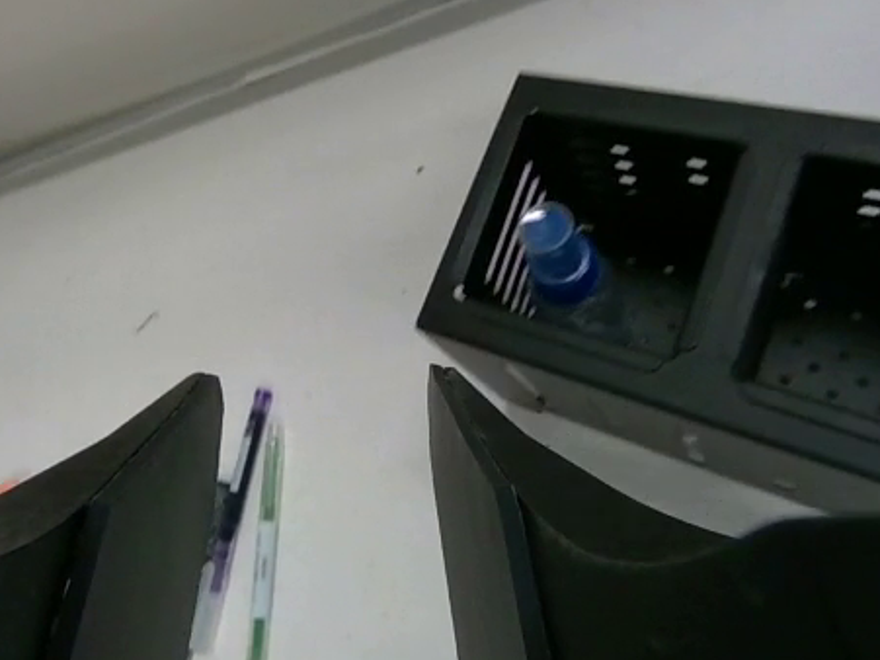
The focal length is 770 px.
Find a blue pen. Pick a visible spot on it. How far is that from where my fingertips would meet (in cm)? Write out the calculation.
Where the fingertips would meet: pixel (324, 386), depth ≈ 14.9 cm
Blue pen: pixel (239, 510), depth ≈ 42.2 cm
Forward = object depth − fingertip depth = 42.2 − 14.9 = 27.3 cm
Right of the fingertips ≈ -5.6 cm
Down from the fingertips ≈ 10.3 cm
Distance = √(forward² + right² + down²) = √(27.3² + (-5.6)² + 10.3²) = 29.7 cm
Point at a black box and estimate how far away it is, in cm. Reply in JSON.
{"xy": [601, 370], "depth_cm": 24.1}
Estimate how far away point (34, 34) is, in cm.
51.5
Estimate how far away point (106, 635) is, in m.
0.081
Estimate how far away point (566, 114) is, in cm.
27.6
